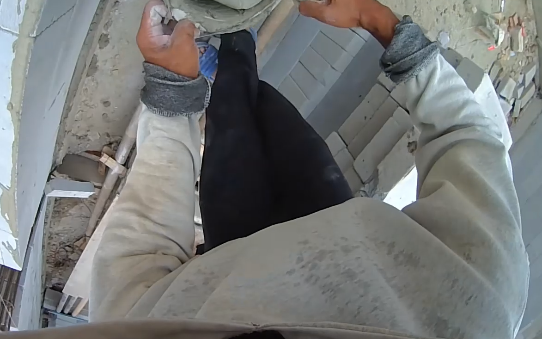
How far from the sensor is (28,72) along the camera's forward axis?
291 mm

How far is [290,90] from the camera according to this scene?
3.618 feet

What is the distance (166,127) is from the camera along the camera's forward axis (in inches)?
12.40

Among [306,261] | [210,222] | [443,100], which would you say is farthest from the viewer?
[210,222]

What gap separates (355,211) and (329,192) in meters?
0.194

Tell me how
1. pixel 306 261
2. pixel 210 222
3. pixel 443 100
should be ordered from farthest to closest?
pixel 210 222
pixel 443 100
pixel 306 261

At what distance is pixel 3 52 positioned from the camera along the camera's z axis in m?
0.249

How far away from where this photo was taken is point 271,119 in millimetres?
607

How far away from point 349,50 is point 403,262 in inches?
33.45

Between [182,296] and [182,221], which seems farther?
[182,221]

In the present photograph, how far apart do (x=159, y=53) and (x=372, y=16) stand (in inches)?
10.57

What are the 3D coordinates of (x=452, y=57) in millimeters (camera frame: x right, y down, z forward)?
(445, -246, 537)

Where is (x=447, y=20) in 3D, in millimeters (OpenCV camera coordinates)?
(1239, -934, 1442)

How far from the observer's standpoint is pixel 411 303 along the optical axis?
0.190 metres

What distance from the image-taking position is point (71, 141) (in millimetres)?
1184

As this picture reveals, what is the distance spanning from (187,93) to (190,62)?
37 mm

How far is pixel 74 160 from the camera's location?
1221mm

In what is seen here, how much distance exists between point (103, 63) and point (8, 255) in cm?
87.0

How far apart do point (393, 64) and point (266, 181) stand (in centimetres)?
31.4

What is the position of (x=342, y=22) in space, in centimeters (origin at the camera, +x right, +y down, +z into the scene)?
(9.9, -18.3, 32.0)

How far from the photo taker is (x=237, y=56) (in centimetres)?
72.1
